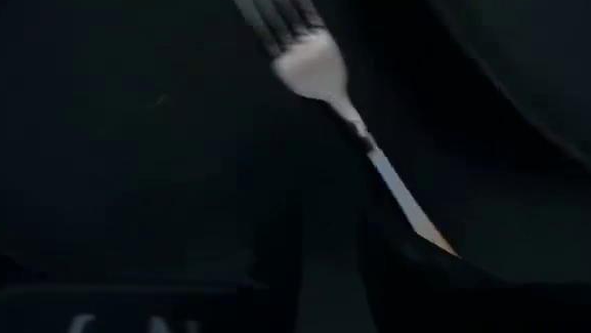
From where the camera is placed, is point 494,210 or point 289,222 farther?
point 494,210

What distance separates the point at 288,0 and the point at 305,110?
3.7cm

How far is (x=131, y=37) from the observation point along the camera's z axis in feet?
0.361

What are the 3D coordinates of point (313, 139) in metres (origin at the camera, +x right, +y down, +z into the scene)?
(0.006, -0.009, 0.115)

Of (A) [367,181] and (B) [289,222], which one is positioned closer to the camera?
(B) [289,222]

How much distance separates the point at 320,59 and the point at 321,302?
0.286 ft

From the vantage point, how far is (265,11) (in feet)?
0.360

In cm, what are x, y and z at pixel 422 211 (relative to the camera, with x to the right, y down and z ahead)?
(4.6, 1.6, 11.9)

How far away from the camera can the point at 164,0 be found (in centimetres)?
10.9

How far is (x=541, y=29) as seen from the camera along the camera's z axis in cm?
11.4

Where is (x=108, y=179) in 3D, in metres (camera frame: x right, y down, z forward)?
(-0.064, 0.005, 0.115)

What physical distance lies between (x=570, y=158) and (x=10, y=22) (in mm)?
199

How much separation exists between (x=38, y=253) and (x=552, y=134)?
0.189m

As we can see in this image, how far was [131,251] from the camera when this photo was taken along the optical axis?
0.118m

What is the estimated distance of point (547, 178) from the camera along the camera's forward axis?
0.120 meters

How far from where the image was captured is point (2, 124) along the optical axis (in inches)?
4.38

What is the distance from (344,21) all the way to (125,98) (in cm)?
7.8

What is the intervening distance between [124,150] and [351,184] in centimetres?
7.9

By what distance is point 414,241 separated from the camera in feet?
0.254

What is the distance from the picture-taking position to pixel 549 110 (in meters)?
0.117
